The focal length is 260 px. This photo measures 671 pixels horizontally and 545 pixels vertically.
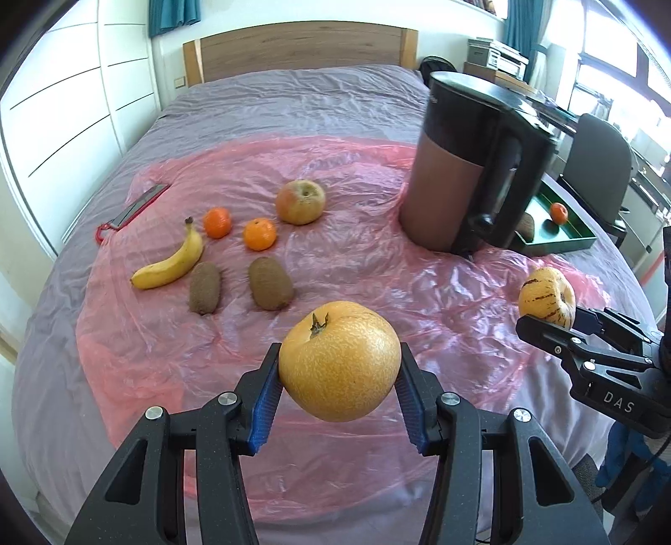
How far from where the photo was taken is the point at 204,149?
0.550m

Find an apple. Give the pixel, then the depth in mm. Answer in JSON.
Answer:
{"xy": [300, 201], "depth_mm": 339}

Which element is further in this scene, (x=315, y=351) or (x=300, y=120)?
(x=300, y=120)

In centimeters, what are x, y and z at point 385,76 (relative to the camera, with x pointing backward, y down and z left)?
(-109.0, -115.9, -27.6)

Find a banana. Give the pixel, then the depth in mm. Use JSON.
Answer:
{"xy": [170, 262], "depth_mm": 293}

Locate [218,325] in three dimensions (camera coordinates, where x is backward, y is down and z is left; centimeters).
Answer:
(-25.6, 4.6, 12.7)

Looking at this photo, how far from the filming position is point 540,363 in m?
0.217

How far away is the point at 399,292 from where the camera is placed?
0.272 meters

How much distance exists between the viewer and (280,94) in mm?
947

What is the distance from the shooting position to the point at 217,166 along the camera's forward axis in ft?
1.486

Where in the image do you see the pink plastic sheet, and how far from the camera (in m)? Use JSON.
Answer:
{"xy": [377, 268], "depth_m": 0.305}

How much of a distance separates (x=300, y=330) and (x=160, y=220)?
1.327 feet

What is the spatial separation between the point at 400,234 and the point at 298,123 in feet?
1.770

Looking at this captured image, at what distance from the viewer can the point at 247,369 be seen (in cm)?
21.8

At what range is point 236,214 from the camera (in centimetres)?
36.6

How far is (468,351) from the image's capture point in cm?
23.1

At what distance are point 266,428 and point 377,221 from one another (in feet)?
1.074

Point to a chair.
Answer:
(595, 162)

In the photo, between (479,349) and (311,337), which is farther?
(479,349)

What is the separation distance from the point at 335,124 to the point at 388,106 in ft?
1.198

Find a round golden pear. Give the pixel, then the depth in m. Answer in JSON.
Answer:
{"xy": [340, 361], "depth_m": 0.086}

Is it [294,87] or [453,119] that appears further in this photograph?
[294,87]
